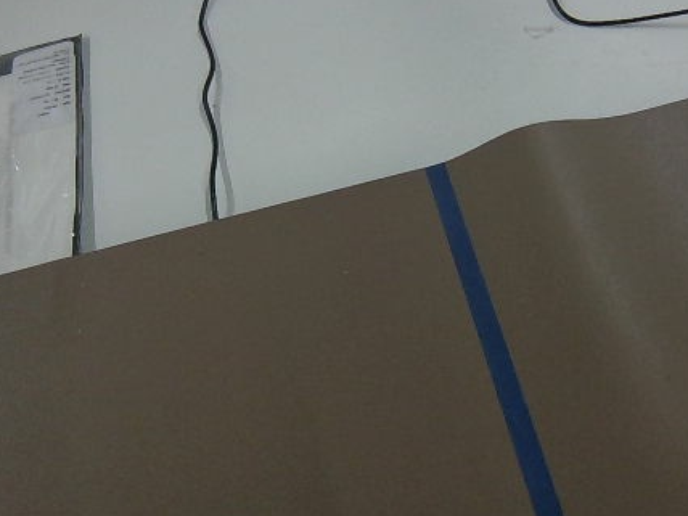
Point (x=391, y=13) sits 58.0 centimeters from the camera.
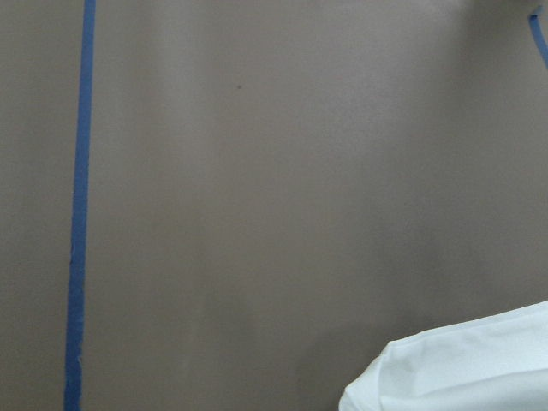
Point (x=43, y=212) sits 27.6 centimeters from the camera.
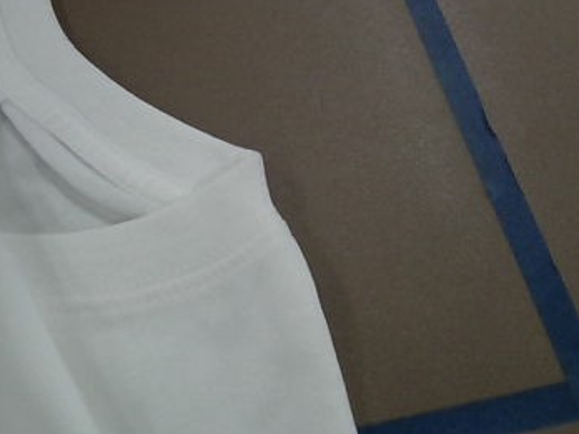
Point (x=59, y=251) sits 21.1 centimeters from the camera.
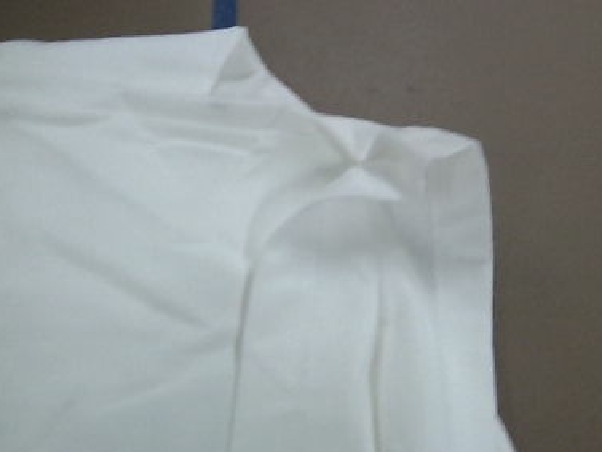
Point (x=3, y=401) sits 21.6 centimeters from the camera.
